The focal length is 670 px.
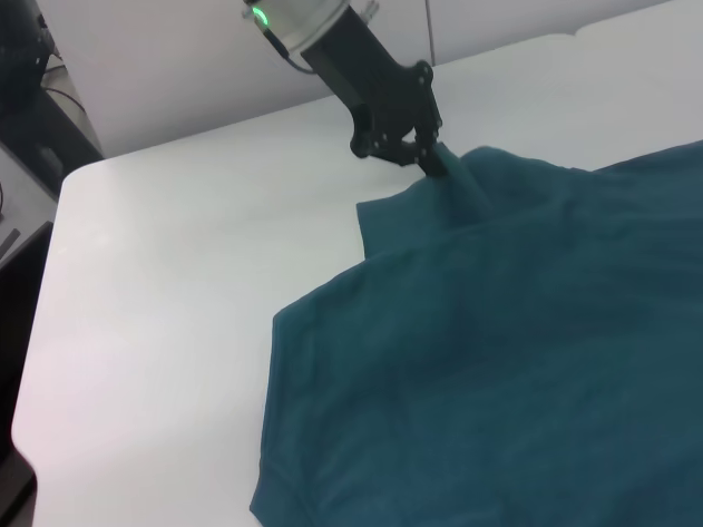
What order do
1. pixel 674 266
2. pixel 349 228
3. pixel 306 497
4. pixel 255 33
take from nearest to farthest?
1. pixel 306 497
2. pixel 674 266
3. pixel 349 228
4. pixel 255 33

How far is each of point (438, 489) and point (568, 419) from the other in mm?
79

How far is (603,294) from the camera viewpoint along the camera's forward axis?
16.58 inches

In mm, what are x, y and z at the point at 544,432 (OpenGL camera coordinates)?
(100, -88, -352)

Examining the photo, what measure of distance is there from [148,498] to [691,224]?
0.38 meters

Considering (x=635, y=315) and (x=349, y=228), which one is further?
(x=349, y=228)

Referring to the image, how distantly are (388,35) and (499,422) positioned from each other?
0.51 m

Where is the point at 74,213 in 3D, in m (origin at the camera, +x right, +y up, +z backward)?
(-0.266, 0.048, -0.657)

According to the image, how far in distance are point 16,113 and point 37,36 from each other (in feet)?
0.82

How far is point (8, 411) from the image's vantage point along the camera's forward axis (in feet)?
2.10

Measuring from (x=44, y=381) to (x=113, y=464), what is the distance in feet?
0.35

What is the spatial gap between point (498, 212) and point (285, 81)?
354 millimetres

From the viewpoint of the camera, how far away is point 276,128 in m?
0.72

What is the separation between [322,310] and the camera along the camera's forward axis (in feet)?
1.49

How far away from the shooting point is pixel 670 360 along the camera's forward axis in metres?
0.37

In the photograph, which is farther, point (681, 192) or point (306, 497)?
point (681, 192)

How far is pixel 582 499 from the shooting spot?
12.57 inches

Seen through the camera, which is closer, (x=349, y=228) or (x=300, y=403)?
(x=300, y=403)

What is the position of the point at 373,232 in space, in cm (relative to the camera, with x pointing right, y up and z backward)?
(1.7, 2.5, -52.8)

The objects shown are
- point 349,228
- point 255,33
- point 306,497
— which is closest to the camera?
point 306,497

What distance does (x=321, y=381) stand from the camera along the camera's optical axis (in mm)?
409

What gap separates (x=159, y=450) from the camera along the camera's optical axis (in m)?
0.40

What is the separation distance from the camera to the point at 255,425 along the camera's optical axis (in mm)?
400
